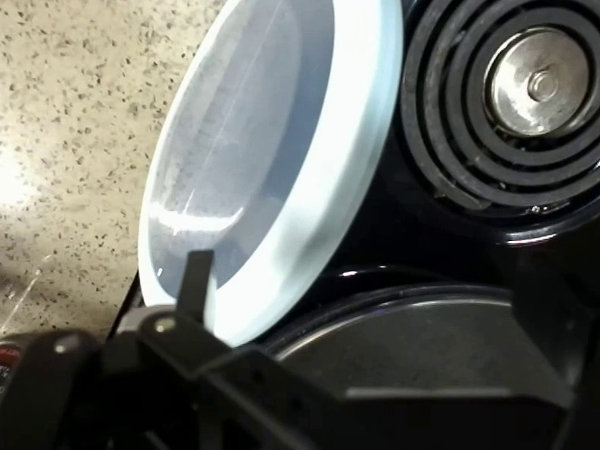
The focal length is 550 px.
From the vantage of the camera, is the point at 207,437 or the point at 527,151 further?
the point at 527,151

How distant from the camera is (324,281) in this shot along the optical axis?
0.320 m

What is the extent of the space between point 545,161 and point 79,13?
0.888ft

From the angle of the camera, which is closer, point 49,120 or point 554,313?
point 554,313

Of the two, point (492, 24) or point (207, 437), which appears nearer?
point (207, 437)

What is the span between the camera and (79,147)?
320mm

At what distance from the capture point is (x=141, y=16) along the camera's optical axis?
0.999 ft

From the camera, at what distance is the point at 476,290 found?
0.239m

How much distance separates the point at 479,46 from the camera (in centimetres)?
29.0

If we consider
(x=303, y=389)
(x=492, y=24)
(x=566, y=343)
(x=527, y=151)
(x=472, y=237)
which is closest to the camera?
(x=303, y=389)

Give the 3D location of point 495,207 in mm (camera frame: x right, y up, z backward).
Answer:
(114, 10, -331)

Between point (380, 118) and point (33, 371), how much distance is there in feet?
0.384

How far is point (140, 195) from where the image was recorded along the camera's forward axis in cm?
33.6

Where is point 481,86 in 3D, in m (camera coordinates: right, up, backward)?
(0.095, 0.073, -0.295)

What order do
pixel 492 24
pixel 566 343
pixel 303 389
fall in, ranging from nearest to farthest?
pixel 303 389 → pixel 566 343 → pixel 492 24

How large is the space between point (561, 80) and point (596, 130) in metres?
0.038

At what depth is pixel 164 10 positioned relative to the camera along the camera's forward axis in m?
0.306

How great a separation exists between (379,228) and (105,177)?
16.7 cm

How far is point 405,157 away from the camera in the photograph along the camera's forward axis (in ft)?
1.006

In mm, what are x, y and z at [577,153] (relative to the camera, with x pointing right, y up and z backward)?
(155, 40, -321)

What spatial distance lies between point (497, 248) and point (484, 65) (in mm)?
113

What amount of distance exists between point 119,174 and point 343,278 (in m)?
0.148

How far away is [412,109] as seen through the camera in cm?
29.3
